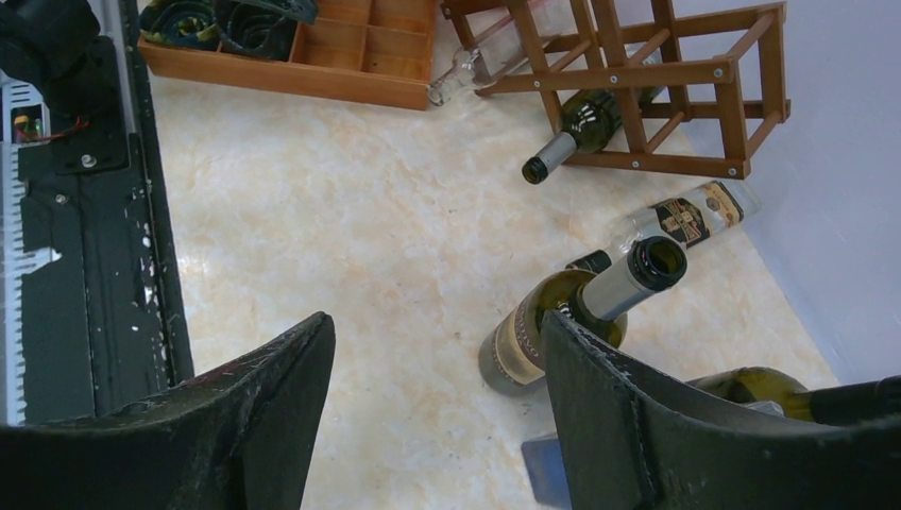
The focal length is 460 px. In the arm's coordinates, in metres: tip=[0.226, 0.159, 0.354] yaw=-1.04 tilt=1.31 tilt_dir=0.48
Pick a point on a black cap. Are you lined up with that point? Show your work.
Black cap: pixel (658, 262)
Spot straight below the gripper: (377, 421)
Error right in the picture ~ 0.128 m
Error up in the picture ~ 0.056 m
Picture right, in the arm's axes = (cos(yaw), sin(yaw)) = (cos(-1.04), sin(-1.04)) = (0.506, -0.862)
Picture up, in the arm's axes = (-sin(yaw), cos(yaw)) = (0.862, 0.506)
Move = error right * picture right + error up * picture up = 0.128 * (0.506, -0.862) + 0.056 * (0.862, 0.506) = (0.113, -0.082) m
New position = tip + move = (0.226, 0.159) + (0.113, -0.082) = (0.339, 0.077) m
Distance to move = sqrt(0.113**2 + (-0.082)**2) = 0.140 m
Lined up (within 0.02 m)? 0.140 >= 0.02, so no
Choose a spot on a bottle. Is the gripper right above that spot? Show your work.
Bottle: pixel (595, 298)
Spot straight below the gripper: (377, 421)
Error right in the picture ~ 0.117 m
Error up in the picture ~ 0.053 m
Picture right, in the arm's axes = (cos(yaw), sin(yaw)) = (cos(-1.04), sin(-1.04)) = (0.506, -0.862)
Picture up, in the arm's axes = (-sin(yaw), cos(yaw)) = (0.862, 0.506)
Move = error right * picture right + error up * picture up = 0.117 * (0.506, -0.862) + 0.053 * (0.862, 0.506) = (0.105, -0.074) m
New position = tip + move = (0.226, 0.159) + (0.105, -0.074) = (0.331, 0.085) m
Distance to move = sqrt(0.105**2 + (-0.074)**2) = 0.128 m
Lined up (within 0.02 m)? 0.128 >= 0.02, so no
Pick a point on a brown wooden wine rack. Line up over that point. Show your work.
Brown wooden wine rack: pixel (624, 74)
Spot straight below the gripper: (377, 421)
Error right in the picture ~ 0.220 m
Error up in the picture ~ 0.323 m
Picture right, in the arm's axes = (cos(yaw), sin(yaw)) = (cos(-1.04), sin(-1.04)) = (0.506, -0.862)
Picture up, in the arm's axes = (-sin(yaw), cos(yaw)) = (0.862, 0.506)
Move = error right * picture right + error up * picture up = 0.220 * (0.506, -0.862) + 0.323 * (0.862, 0.506) = (0.390, -0.026) m
New position = tip + move = (0.226, 0.159) + (0.390, -0.026) = (0.616, 0.133) m
Distance to move = sqrt(0.390**2 + (-0.026)**2) = 0.391 m
Lined up before the move (within 0.02 m)? 0.391 >= 0.02, so no
